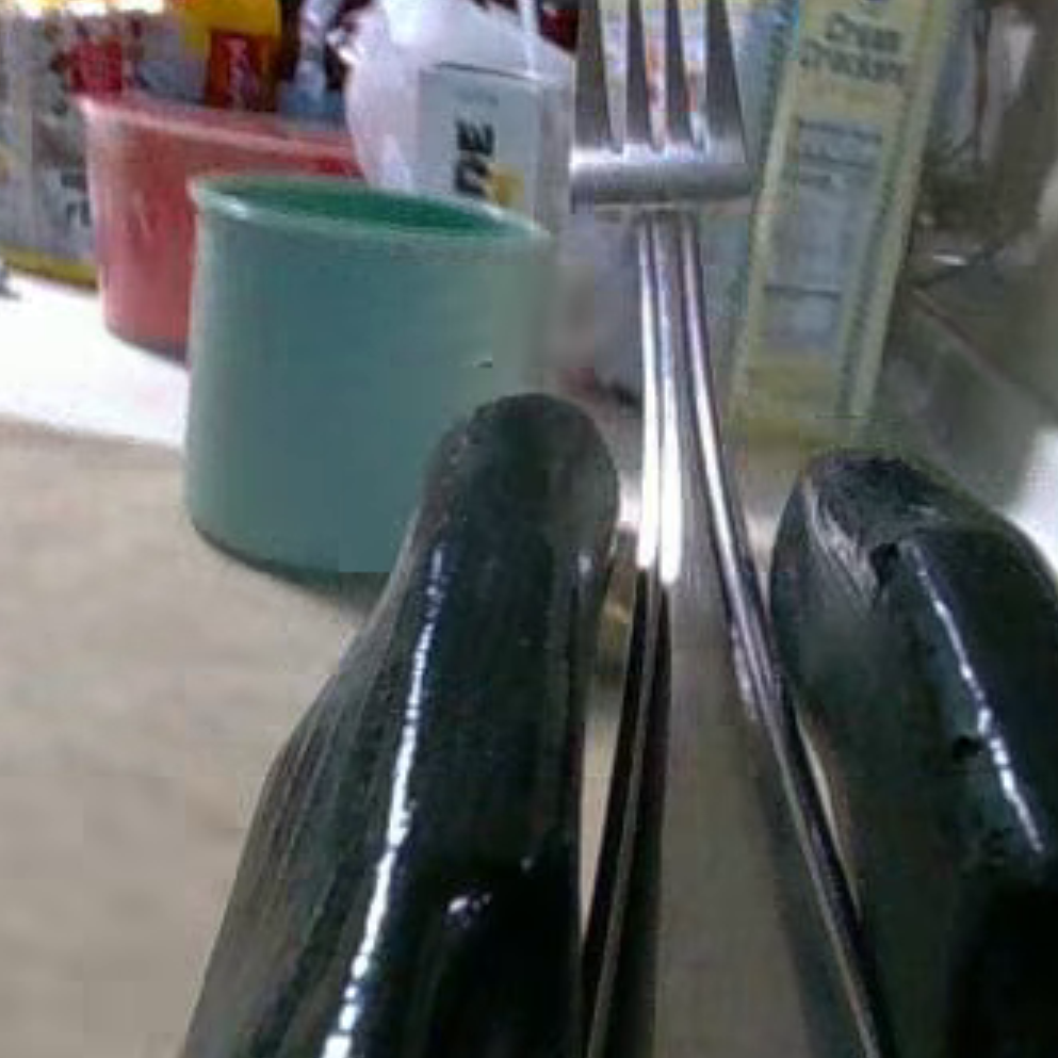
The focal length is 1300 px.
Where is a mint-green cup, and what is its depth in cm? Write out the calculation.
Location: (362, 314)
Edges: (194, 371), (543, 380)
Size in the image = sqrt((543 - 194)^2 + (380 - 371)^2) = 349 px
Real size: about 7.5 cm
Distance = focal length * real size / size in the image = 1300 * 7.5 / 349 = 27.9 cm
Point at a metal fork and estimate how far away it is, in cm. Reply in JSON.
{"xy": [733, 1034], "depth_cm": 6.6}
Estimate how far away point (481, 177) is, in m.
0.39
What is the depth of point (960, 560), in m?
0.07
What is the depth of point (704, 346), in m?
0.14
